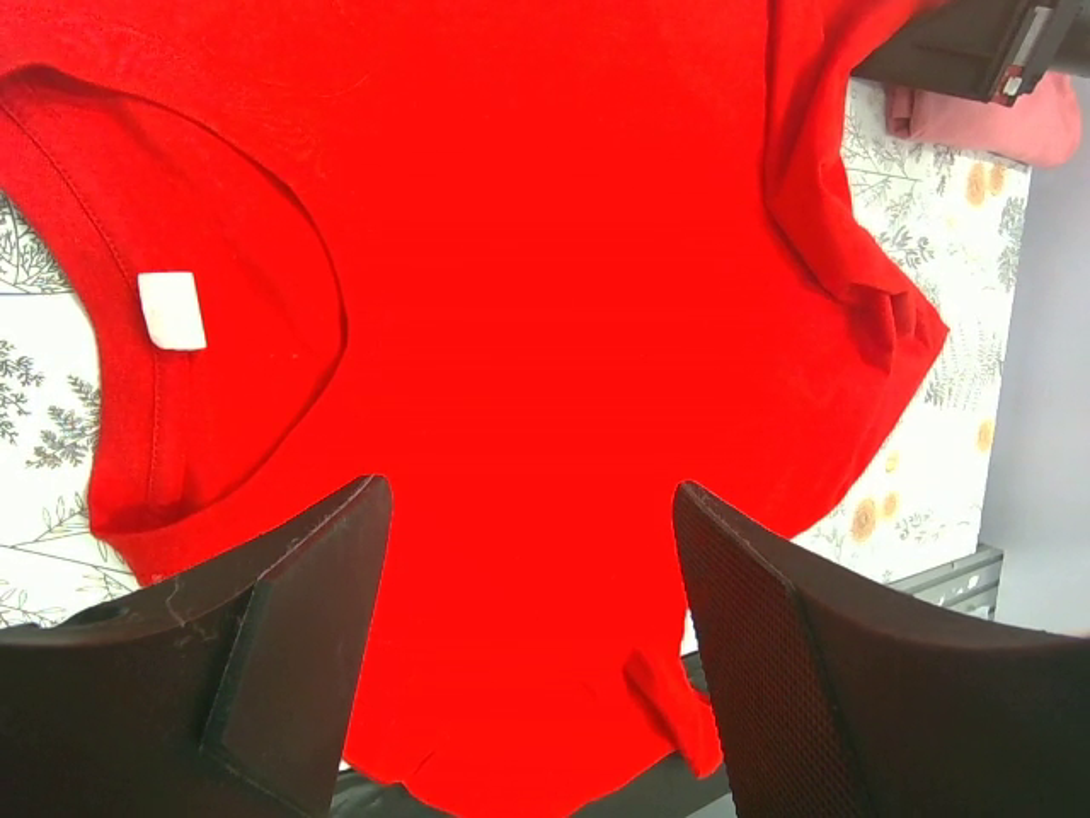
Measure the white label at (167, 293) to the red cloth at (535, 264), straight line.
159mm
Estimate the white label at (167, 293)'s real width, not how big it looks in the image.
17mm
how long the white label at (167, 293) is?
26mm
